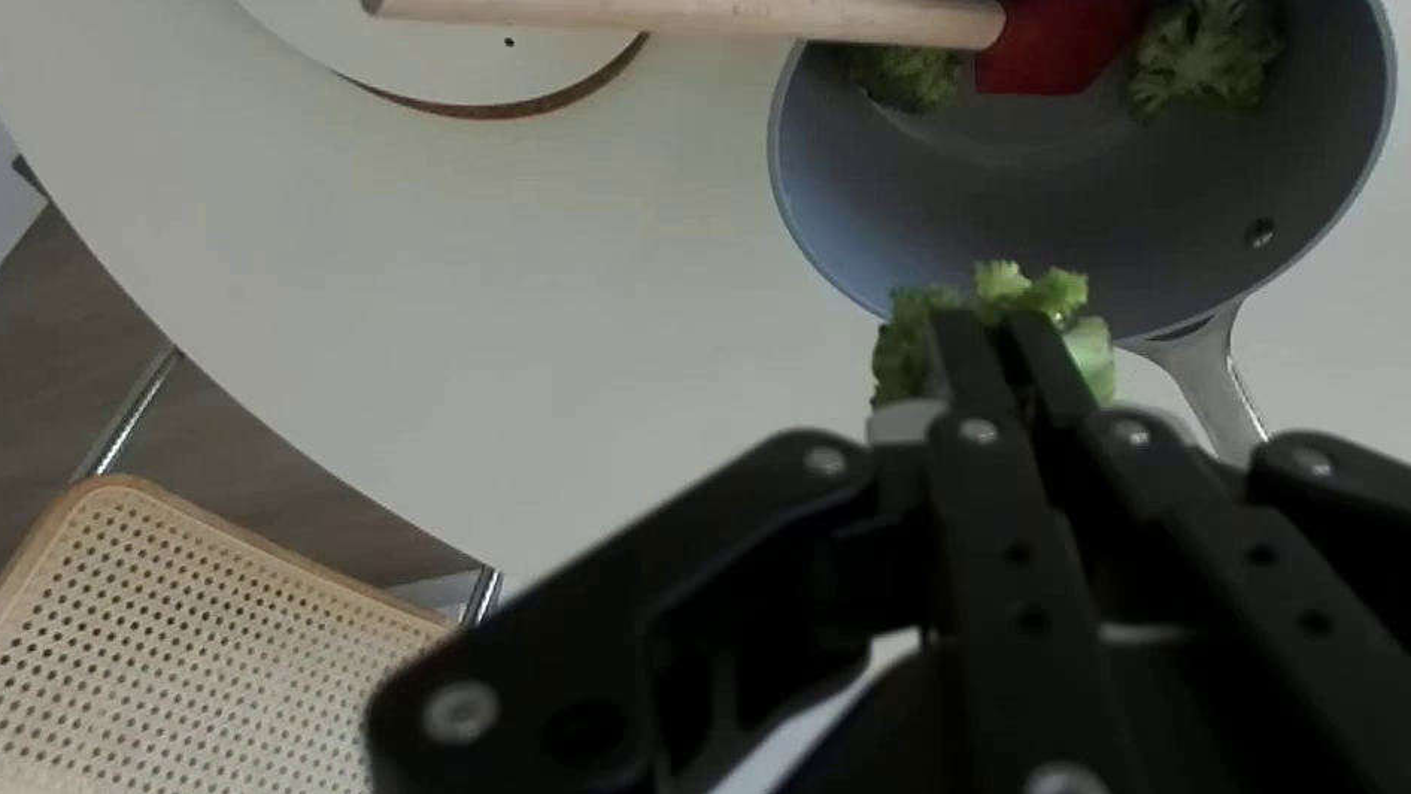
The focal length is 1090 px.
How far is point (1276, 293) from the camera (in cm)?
58.1
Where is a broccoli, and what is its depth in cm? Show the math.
Location: (1213, 44)
Edges: (1147, 30), (1265, 79)
Apparent size = √((1265 − 1147)² + (79 − 30)²) = 128 px
Physical size ≈ 4.9 cm
Depth = focal length × physical size / apparent size = 1090 × 4.9 / 128 = 41.7 cm
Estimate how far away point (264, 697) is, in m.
1.142
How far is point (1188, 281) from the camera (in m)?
0.431
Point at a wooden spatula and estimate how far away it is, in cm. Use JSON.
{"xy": [1047, 36], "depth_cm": 39.2}
